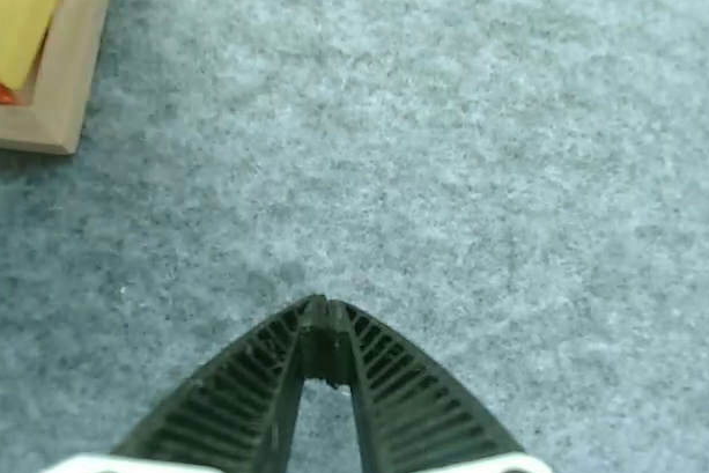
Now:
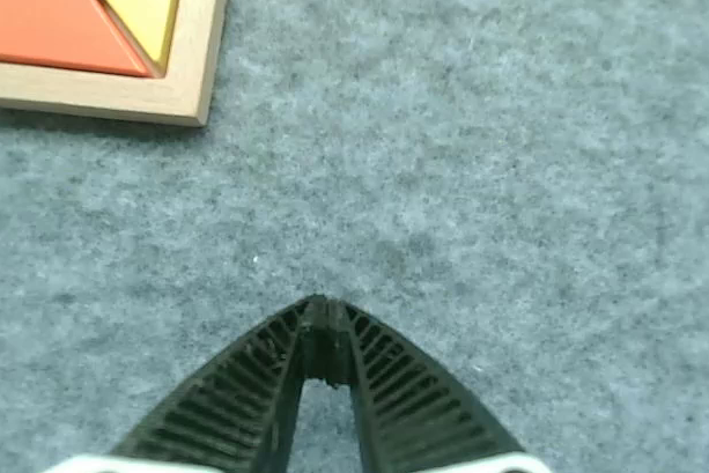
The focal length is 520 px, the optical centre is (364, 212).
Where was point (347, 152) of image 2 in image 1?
[220, 182]
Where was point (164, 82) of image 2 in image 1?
[29, 110]
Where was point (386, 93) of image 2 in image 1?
[262, 126]
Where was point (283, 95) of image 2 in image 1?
[158, 125]
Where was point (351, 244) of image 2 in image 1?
[222, 273]
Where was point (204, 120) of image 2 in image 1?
[72, 149]
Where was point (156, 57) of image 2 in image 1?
[17, 85]
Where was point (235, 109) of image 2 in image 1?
[106, 138]
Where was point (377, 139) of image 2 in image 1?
[252, 171]
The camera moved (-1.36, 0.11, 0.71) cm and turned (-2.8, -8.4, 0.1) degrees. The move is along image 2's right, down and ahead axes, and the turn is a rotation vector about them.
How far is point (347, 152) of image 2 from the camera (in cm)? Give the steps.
Match in image 1: (220, 182)
Lens distortion: small
Without the rotation = (220, 182) rotated by (2.8, 8.4, -0.1) degrees = (299, 158)
Shift in x = 299 − 347 = -48 px
Pixels from centre = 299 − 364 = -65 px
Depth = (focal length × move right − pixels from centre × move ahead) / shift = (520 × (-1.36) − (-65) × 0.71) / (-48) = (-707.2 − (-46.15)) / (-48) = -661.05 / (-48) = 13.8 cm
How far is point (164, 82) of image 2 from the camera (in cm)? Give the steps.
Match in image 1: (29, 110)
Lens distortion: small
Without the rotation = (29, 110) rotated by (2.8, 8.4, -0.1) degrees = (125, 93)
Shift in x = 125 − 164 = -39 px
Pixels from centre = 125 − 364 = -239 px
Depth = (focal length × move right − pixels from centre × move ahead) / shift = (520 × (-1.36) − (-239) × 0.71) / (-39) = (-707.2 − (-169.69)) / (-39) = -537.51 / (-39) = 13.8 cm
